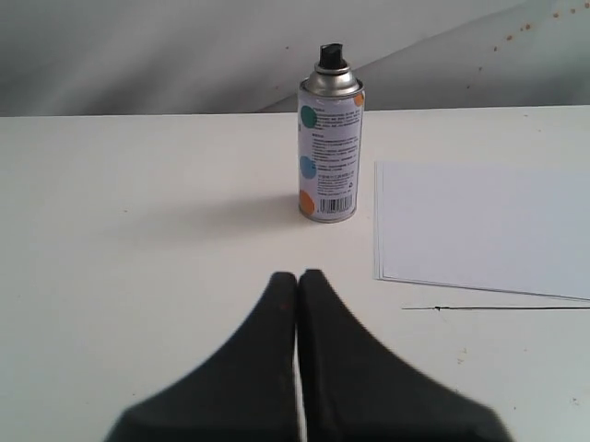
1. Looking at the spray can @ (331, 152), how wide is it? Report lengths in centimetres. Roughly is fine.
Approximately 6 centimetres.
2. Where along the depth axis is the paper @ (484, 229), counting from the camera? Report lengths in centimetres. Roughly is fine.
Somewhere near 44 centimetres.
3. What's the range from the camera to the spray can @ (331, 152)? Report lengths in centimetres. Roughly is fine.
It's about 41 centimetres away.
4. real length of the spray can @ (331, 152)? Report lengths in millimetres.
Estimated 170 millimetres.
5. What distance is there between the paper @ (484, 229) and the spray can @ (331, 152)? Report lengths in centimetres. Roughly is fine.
They're about 17 centimetres apart.
